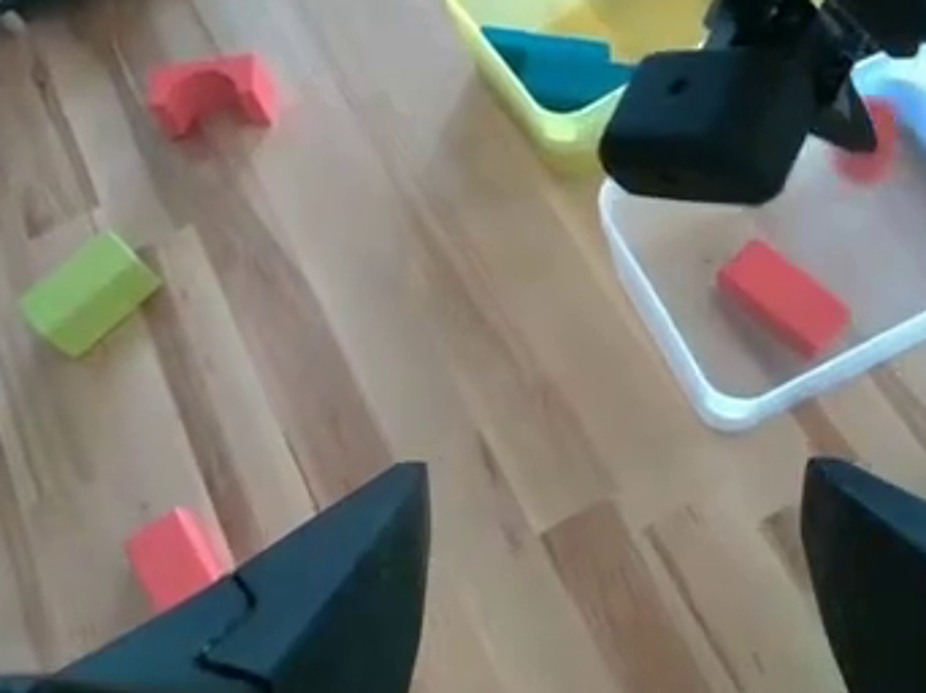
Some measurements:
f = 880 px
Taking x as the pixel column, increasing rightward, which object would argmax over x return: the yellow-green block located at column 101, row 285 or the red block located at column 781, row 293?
The red block
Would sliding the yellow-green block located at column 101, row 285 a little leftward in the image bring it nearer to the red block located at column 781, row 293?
No
